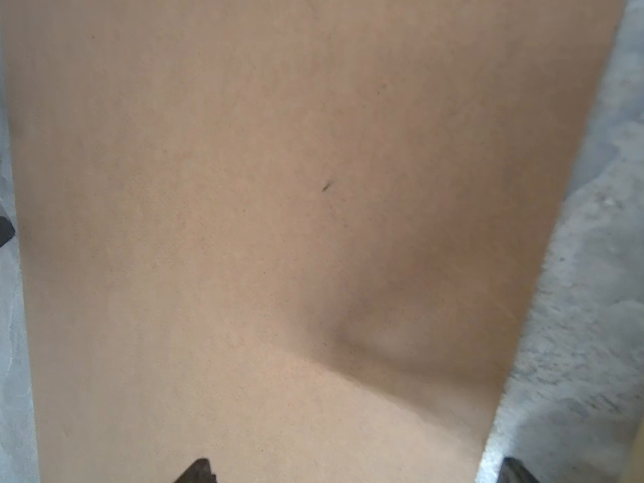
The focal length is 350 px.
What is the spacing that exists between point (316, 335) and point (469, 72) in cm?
9.0

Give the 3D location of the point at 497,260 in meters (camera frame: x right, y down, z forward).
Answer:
(0.046, 0.005, 0.088)

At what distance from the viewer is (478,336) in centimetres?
9.2

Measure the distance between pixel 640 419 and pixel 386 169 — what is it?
8.8cm

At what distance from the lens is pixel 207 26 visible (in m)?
0.142

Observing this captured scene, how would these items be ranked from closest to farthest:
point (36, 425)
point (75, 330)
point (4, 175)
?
point (75, 330), point (4, 175), point (36, 425)

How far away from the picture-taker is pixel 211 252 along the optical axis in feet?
0.504

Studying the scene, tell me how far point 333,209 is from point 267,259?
0.114 ft

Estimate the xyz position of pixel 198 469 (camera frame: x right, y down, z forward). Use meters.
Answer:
(-0.031, 0.055, 0.088)

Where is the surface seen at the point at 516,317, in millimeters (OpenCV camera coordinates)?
(52, 19, 87)

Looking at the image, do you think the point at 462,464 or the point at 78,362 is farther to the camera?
the point at 78,362

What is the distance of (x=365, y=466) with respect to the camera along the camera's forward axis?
11.9 cm

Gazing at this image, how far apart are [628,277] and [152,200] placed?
0.595 feet

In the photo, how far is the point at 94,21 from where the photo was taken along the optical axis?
0.184m

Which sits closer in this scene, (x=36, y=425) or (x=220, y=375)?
(x=220, y=375)

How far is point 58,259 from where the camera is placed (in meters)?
0.237

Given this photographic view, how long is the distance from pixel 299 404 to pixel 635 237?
0.117 metres

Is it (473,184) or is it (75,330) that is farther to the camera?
(75,330)

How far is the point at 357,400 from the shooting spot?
0.118 metres

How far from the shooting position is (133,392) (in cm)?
20.6

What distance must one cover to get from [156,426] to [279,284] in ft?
0.418

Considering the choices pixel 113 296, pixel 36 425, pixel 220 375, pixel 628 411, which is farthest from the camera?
pixel 36 425

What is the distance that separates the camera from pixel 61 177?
221 mm
